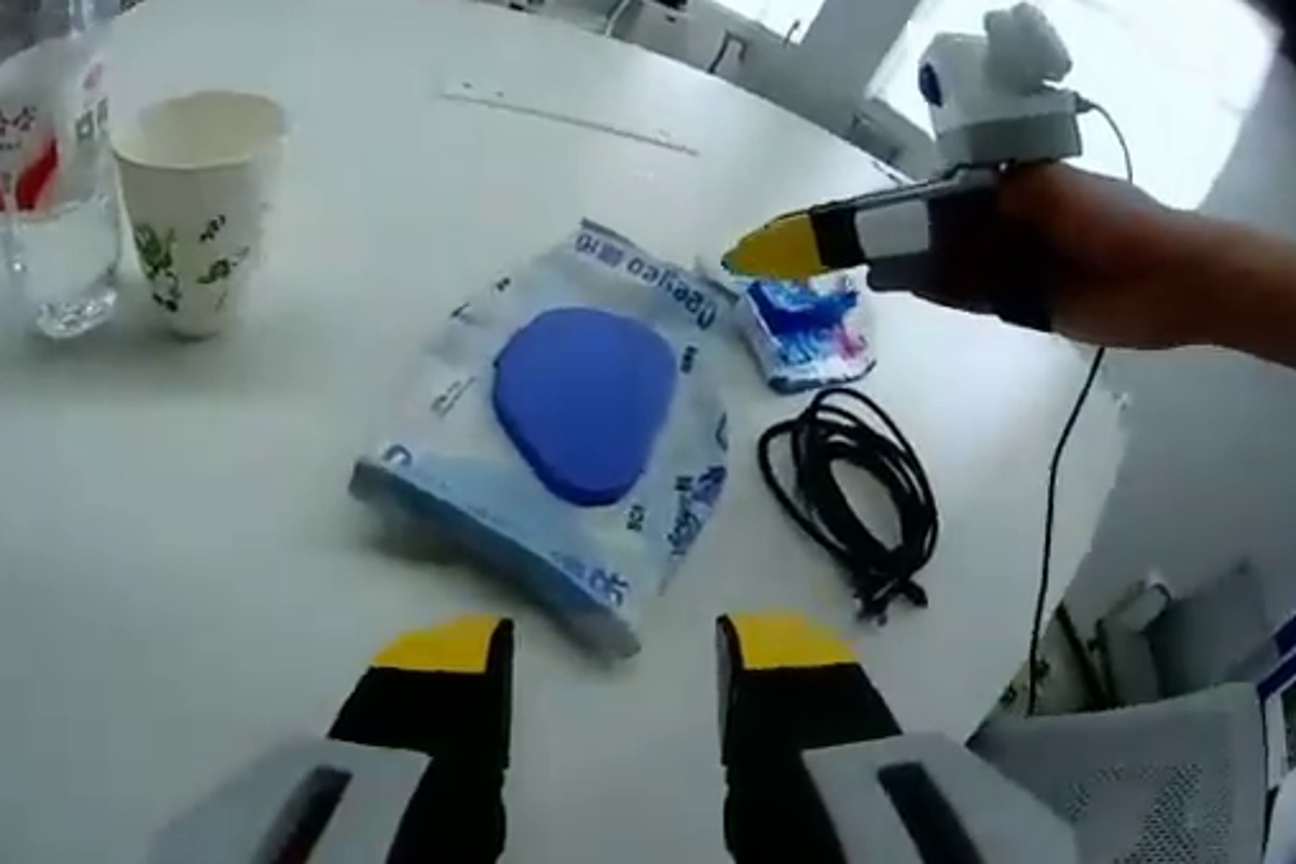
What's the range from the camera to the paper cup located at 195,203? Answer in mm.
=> 123 mm
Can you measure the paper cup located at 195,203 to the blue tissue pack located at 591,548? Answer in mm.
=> 174 mm
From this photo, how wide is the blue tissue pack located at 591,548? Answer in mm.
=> 130 mm
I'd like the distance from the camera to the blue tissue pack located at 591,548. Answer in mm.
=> 175 mm
